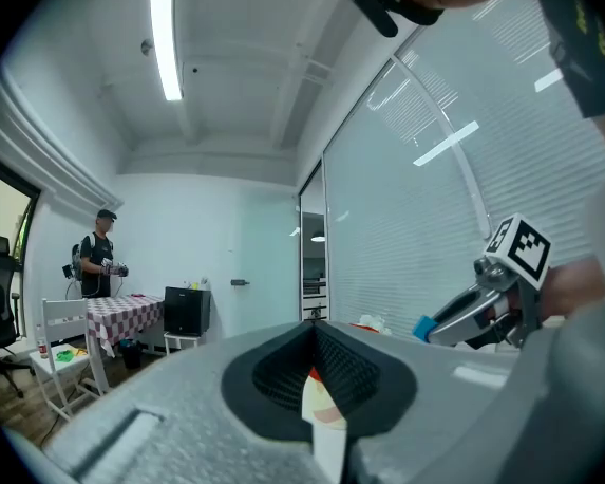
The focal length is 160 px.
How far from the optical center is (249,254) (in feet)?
6.852

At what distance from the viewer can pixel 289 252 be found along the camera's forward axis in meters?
2.252

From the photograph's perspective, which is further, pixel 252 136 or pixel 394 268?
pixel 252 136

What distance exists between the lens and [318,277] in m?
2.236

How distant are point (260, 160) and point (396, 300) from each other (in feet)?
9.090

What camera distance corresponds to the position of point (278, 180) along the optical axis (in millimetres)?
2520

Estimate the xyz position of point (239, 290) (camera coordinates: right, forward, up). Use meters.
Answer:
(-0.824, 1.954, -0.618)

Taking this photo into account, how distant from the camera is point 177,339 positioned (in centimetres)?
159.5

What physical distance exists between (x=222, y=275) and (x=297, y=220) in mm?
1304

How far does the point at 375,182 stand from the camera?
0.850 metres

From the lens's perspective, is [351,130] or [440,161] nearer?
[440,161]

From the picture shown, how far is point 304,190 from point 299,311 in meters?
1.766

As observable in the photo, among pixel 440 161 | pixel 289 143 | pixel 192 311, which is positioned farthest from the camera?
pixel 289 143

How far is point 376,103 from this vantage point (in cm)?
80.9

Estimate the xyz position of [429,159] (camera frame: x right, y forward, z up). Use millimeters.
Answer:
(531, 516, 357)

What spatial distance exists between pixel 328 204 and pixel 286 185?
132.9cm

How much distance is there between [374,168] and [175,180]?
2.656m

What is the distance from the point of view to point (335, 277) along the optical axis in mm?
1218

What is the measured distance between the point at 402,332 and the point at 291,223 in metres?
1.997

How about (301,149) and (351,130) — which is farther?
(301,149)

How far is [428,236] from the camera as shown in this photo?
1.743ft

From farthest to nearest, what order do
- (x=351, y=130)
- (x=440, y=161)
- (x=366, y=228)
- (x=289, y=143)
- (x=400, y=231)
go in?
(x=289, y=143) → (x=351, y=130) → (x=366, y=228) → (x=400, y=231) → (x=440, y=161)

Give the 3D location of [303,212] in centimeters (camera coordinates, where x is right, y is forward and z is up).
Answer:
(1.4, 245.6, 45.4)
